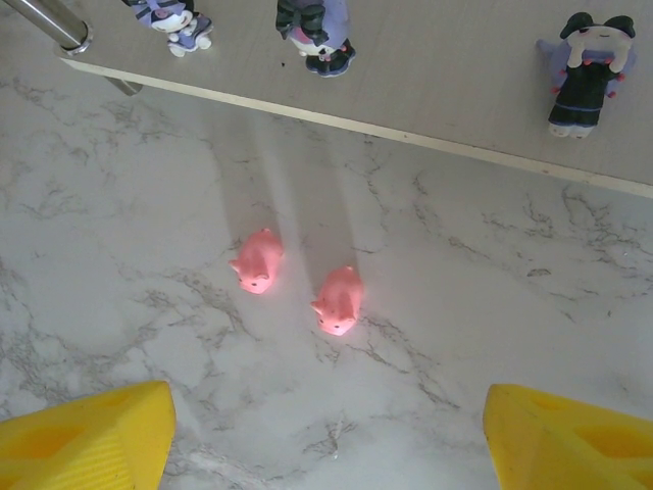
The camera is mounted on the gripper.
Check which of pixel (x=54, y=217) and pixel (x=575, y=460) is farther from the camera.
pixel (x=54, y=217)
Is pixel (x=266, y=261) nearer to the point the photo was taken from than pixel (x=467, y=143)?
no
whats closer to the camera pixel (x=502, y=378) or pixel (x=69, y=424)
pixel (x=69, y=424)
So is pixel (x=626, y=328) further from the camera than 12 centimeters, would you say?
yes
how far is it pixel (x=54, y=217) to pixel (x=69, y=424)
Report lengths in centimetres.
37.1
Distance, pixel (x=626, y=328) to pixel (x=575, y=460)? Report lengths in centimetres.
24.8
